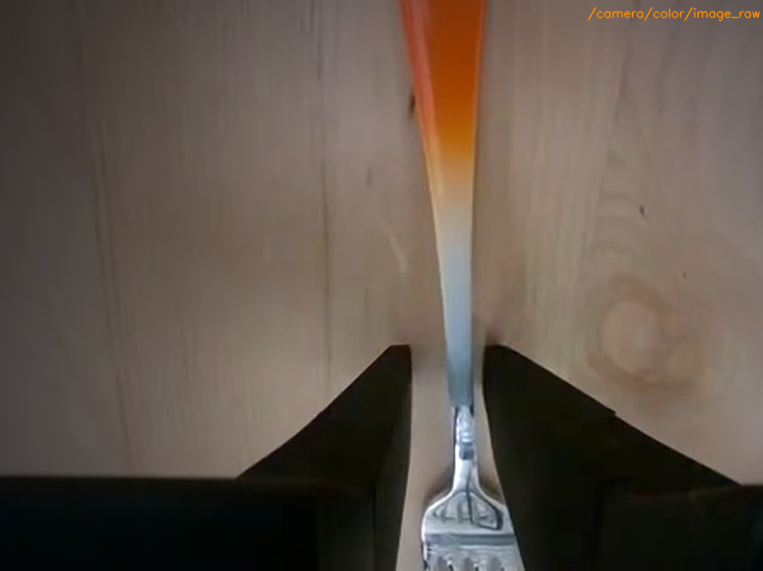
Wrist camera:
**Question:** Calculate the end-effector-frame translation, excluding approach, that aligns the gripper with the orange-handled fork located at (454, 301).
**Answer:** right 0.1 centimetres, up 1.5 centimetres

